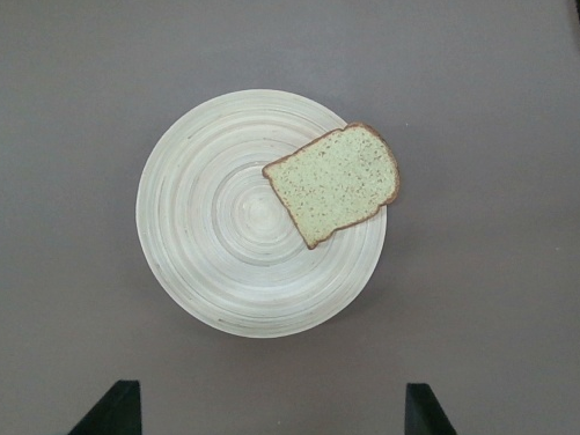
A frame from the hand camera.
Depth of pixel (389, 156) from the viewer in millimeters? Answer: 496
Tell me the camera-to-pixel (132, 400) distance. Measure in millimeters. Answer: 146
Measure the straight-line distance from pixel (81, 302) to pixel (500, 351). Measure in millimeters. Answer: 558
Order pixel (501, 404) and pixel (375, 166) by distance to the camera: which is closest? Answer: pixel (375, 166)
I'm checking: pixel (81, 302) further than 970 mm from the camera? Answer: no
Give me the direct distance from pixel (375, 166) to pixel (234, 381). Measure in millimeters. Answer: 340
